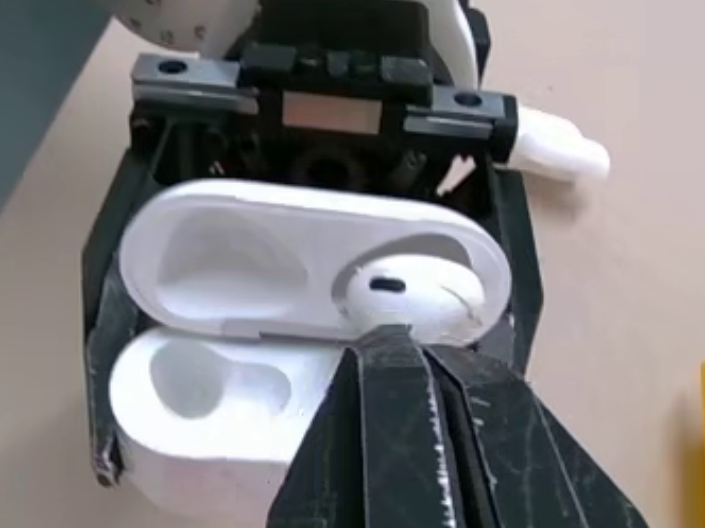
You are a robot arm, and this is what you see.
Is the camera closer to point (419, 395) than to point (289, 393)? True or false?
True
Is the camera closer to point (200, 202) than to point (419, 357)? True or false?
False
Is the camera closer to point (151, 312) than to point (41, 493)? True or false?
True
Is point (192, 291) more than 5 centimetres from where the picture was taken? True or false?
True
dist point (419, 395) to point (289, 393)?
Approximately 4.4 centimetres
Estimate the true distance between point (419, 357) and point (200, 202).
Approximately 4.0 centimetres
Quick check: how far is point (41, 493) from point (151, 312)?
Approximately 16.2 centimetres
